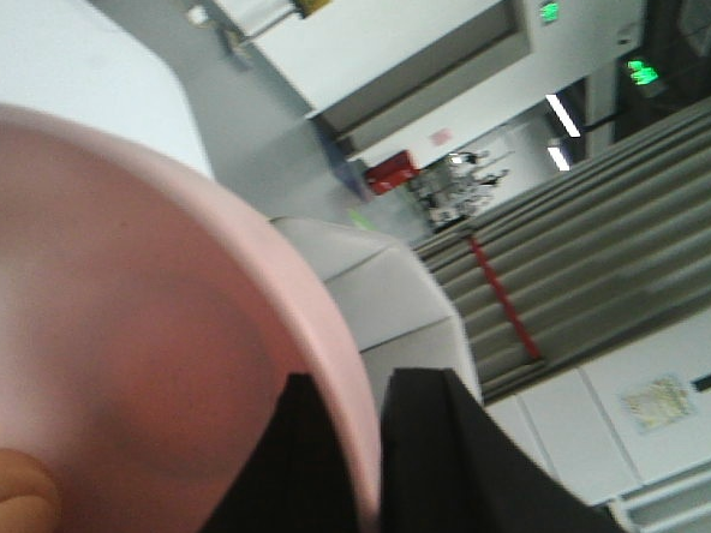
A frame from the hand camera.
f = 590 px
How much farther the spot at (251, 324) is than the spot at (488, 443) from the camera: 6.4 centimeters.
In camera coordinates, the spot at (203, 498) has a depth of 15.7 centimeters.
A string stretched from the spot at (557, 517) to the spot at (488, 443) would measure 1.7 centimeters.
